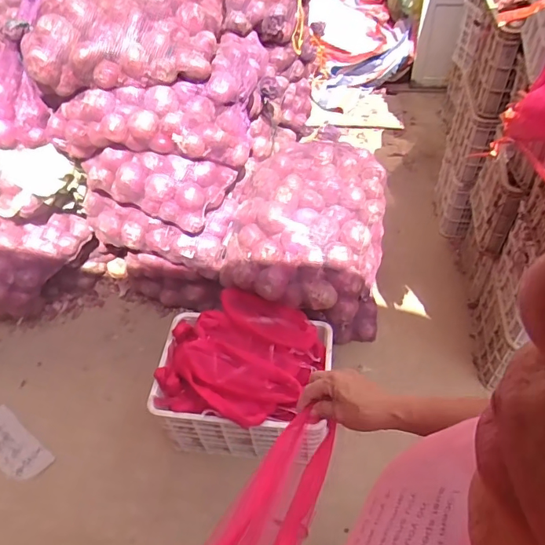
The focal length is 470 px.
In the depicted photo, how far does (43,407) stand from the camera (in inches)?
64.25

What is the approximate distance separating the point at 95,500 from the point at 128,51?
131.2 cm

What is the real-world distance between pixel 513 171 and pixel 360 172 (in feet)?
1.450

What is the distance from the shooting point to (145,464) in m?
1.463

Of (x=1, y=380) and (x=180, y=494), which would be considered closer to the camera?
(x=180, y=494)

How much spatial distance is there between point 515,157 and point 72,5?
4.223ft

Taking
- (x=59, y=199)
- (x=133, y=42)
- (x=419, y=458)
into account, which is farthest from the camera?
(x=59, y=199)

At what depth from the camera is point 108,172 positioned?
150.7cm

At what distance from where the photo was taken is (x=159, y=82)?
1330 mm

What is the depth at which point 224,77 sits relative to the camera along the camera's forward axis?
138.9cm

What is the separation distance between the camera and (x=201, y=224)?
1.470 m

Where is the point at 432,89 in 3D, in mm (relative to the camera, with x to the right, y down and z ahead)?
(809, -924, 2386)

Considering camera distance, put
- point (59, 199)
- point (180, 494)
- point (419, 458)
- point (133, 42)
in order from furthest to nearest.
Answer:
point (59, 199) > point (180, 494) > point (133, 42) > point (419, 458)

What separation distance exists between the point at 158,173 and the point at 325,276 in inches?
23.01

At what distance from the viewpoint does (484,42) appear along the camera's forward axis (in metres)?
1.492

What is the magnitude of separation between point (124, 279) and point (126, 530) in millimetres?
929

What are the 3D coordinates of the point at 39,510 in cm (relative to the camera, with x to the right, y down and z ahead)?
(-70.5, 72.2, 142.8)

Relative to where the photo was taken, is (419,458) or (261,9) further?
(261,9)

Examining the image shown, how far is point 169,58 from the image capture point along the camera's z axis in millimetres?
1298

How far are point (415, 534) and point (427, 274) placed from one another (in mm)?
1621

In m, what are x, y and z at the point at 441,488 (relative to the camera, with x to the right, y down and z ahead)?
(0.115, 0.146, 0.320)

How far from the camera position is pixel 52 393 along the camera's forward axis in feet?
5.441
